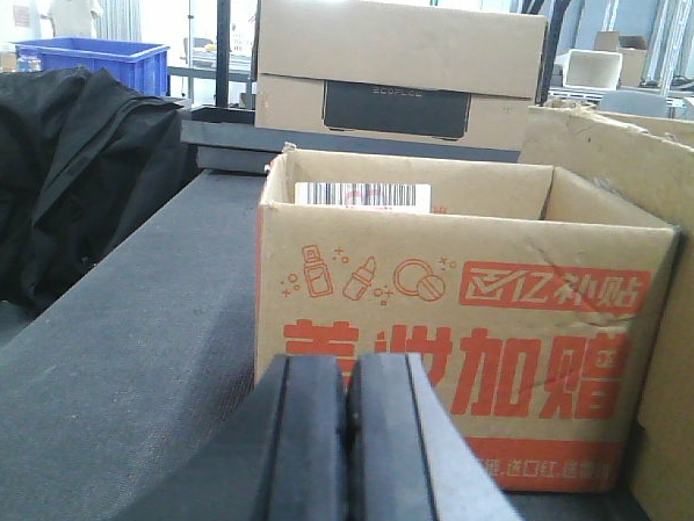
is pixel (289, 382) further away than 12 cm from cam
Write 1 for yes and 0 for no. 0
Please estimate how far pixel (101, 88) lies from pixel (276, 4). Looks like 43.0 cm.
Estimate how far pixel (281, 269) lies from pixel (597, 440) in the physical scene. Just about 19.3 cm.
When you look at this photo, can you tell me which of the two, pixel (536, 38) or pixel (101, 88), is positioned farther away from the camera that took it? Pixel (101, 88) is deeper.
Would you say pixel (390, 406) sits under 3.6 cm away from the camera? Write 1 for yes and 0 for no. 0
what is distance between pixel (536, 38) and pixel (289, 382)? About 91.4 cm apart.
